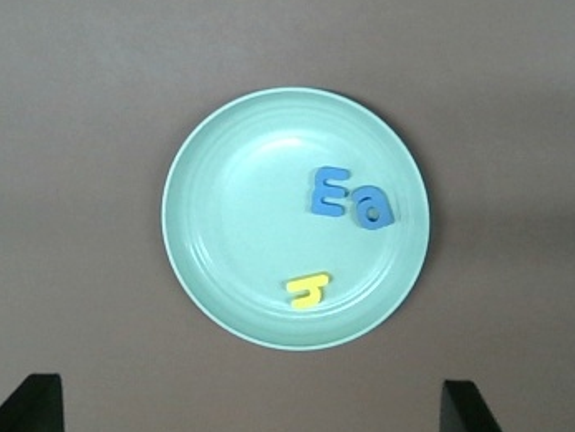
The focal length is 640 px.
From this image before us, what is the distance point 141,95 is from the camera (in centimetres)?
49.9

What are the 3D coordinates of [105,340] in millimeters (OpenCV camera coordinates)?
(-153, 104, 550)

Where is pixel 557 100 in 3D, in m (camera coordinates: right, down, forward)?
(0.196, -0.084, 0.457)

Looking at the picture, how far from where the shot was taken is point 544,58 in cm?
45.2

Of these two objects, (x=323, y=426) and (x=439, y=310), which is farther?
(x=323, y=426)

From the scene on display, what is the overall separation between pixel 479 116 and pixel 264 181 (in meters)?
0.17

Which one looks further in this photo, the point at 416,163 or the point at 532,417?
the point at 532,417

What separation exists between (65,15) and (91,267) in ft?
0.67

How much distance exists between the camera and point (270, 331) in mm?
509

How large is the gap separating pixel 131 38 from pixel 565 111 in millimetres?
330

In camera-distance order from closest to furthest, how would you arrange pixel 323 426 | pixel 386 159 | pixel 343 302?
1. pixel 386 159
2. pixel 343 302
3. pixel 323 426

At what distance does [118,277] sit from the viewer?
53.6cm

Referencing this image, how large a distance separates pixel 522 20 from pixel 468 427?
0.39 m

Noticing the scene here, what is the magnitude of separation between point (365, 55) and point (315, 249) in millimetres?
153

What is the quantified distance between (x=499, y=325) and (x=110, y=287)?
0.31m

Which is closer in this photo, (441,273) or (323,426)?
(441,273)

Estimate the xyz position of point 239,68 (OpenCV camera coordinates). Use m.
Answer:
(-0.037, -0.113, 0.484)

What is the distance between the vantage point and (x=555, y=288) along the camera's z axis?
488 millimetres

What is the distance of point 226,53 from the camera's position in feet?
1.58

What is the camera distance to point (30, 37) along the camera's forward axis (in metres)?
0.50

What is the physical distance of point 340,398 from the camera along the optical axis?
0.53 meters

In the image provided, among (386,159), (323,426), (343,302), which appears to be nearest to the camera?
(386,159)

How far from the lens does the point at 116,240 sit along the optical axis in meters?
0.53
